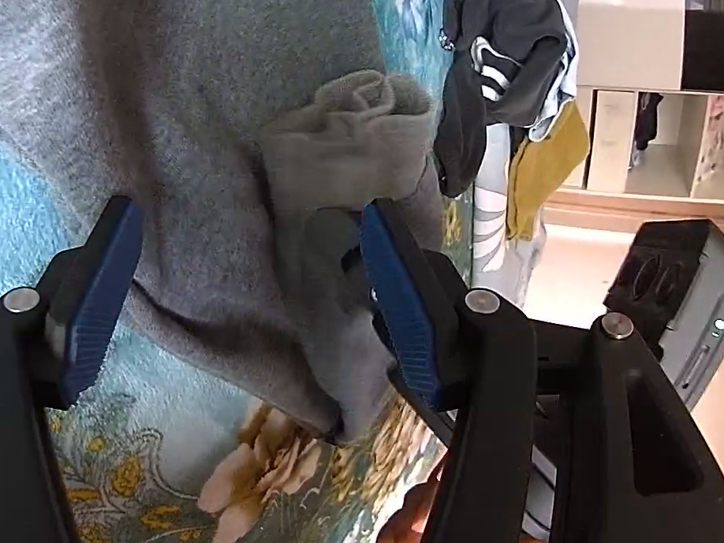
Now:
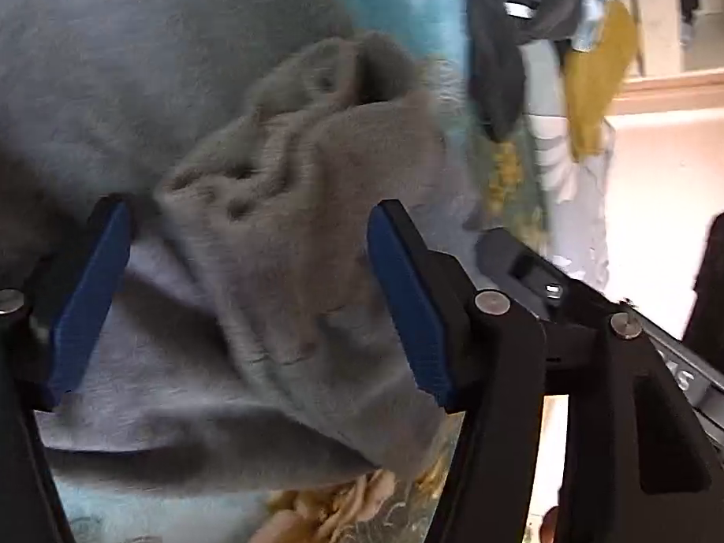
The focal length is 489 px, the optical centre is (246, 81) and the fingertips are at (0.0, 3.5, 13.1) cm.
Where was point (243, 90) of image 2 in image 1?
[314, 89]
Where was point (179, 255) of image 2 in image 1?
[265, 185]
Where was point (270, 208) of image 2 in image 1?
[334, 165]
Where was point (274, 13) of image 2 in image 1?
[341, 42]
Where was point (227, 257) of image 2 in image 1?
[303, 191]
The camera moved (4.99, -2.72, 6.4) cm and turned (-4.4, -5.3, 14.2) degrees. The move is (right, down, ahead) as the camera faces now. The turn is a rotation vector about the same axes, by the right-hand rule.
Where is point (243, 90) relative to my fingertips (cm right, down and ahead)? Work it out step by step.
In image 1: (314, 89)
Lens distortion: small
Corrected for the turn = (314, 89) rotated by (4.4, 5.3, -14.2) degrees = (356, 29)
Parallax in x = 356 - 243 = 113 px
Pixels from centre = 356 - 246 = 110 px
Depth = (focal length * move right - pixels from centre * move ahead) / parallax = (489 * 4.99 - 110 * 6.4) / 113 = (2440.11 - 704) / 113 = 1736.11 / 113 = 15.4 cm
Right of the camera = (x - centre x) * depth / focal length = (243 - 246) * 15.4 / 489 = -0.1 cm
Down from the camera = (y - centre y) * depth / focal length = (90 - 81) * 15.4 / 489 = 0.3 cm
From the fingertips = (right, down, depth) - fingertips = (-0.1, 0.3, 15.4) - (0.0, 3.5, 13.1) = (-0.1, -3.2, 2.3) cm
Would closing now pinch that exact spot? no
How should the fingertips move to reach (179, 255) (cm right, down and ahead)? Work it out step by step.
In image 1: (265, 185)
Lens distortion: small
Corrected for the turn = (265, 185) rotated by (4.4, 5.3, -14.2) degrees = (330, 134)
Parallax in x = 330 - 179 = 151 px
Pixels from centre = 330 - 246 = 84 px
Depth = (focal length * move right - pixels from centre * move ahead) / parallax = (489 * 4.99 - 84 * 6.4) / 151 = (2440.11 - 537.6) / 151 = 1902.51 / 151 = 12.6 cm
Right of the camera ~ -1.8 cm
Down from the camera ~ 4.7 cm
From the fingertips = (right, down, depth) - fingertips = (-1.8, 4.7, 12.6) - (0.0, 3.5, 13.1) = (-1.8, 1.2, -0.5) cm
Would closing now pinch that exact spot? maybe
